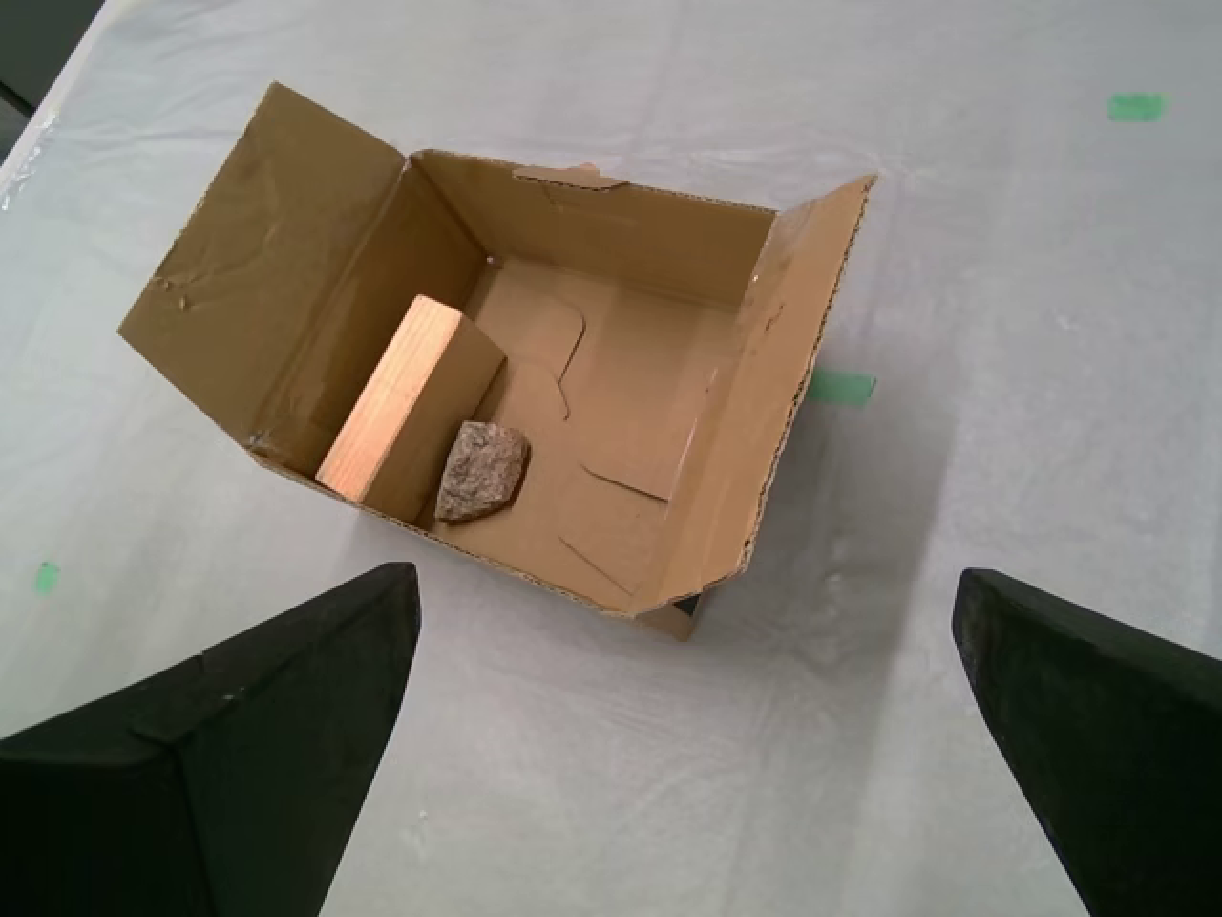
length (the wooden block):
12.1 cm
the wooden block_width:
6.0 cm
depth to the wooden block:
42.6 cm
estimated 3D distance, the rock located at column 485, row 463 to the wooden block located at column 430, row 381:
5.7 cm
